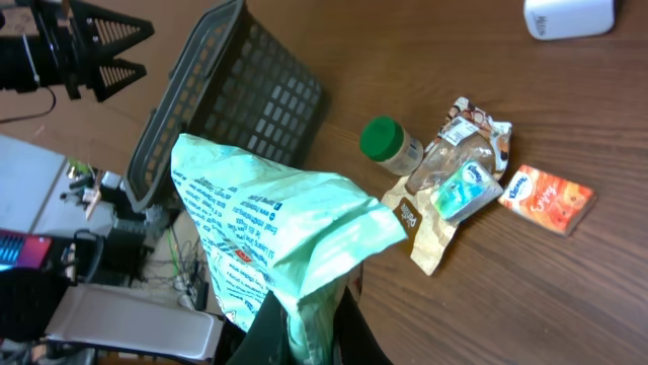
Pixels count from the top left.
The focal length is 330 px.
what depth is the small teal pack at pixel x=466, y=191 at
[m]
Approximately 0.388 m.
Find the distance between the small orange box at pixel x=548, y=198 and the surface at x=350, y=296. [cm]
My estimate is 35.8 cm.
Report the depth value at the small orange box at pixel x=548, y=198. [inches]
Its depth is about 13.8 in.
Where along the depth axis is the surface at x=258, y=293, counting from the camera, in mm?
98 mm or so.
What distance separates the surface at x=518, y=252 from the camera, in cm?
Around 37.6 cm.
